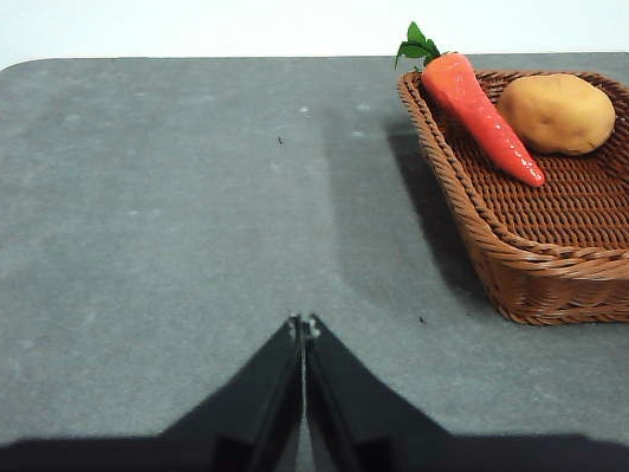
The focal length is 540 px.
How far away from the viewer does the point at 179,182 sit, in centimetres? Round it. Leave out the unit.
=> 43
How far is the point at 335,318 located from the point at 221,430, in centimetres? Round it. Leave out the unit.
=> 23
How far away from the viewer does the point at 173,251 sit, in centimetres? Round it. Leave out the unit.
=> 35
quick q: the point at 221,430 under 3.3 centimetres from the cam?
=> no
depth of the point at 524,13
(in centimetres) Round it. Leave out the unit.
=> 73
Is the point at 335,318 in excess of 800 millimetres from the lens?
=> no
